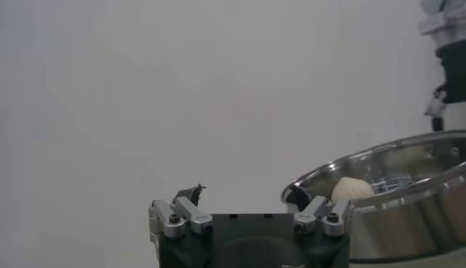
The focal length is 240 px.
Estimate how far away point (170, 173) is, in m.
0.644
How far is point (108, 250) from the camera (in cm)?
59.5
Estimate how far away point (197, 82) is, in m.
0.686
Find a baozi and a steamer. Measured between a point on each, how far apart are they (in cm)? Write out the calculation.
Baozi: pixel (352, 190), depth ≈ 41.6 cm
Steamer: pixel (393, 204), depth ≈ 24.2 cm
Difference across the image ≈ 5.1 cm
Depth difference = 41.6 - 24.2 = 17.4 cm
Straight-line distance = √(difference across the image² + depth difference²) = √(5.1² + 17.4²) = 18.1 cm
